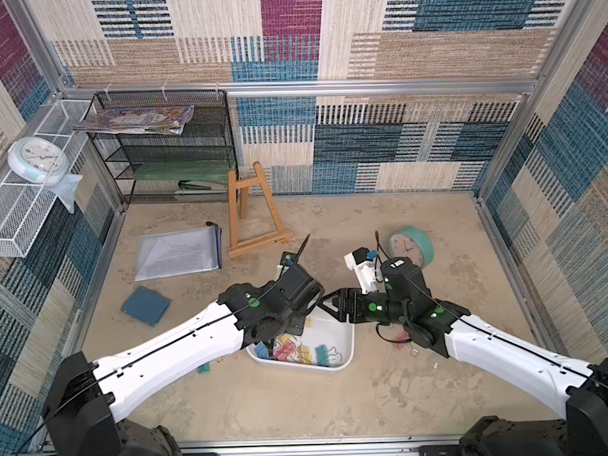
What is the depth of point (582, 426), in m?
0.413
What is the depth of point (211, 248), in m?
1.087
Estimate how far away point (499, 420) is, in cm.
66.0
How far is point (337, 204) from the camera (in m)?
1.215
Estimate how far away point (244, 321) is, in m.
0.514
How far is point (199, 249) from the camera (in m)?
1.091
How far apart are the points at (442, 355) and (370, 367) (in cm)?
30.4
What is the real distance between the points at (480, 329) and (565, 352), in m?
0.547
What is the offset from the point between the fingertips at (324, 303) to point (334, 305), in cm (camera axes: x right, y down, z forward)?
2.5, 0.7, 1.6
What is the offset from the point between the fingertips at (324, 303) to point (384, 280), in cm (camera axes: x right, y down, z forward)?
9.1, -6.7, -14.8
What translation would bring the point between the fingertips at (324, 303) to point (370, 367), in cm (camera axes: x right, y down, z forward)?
11.5, 16.2, 6.9
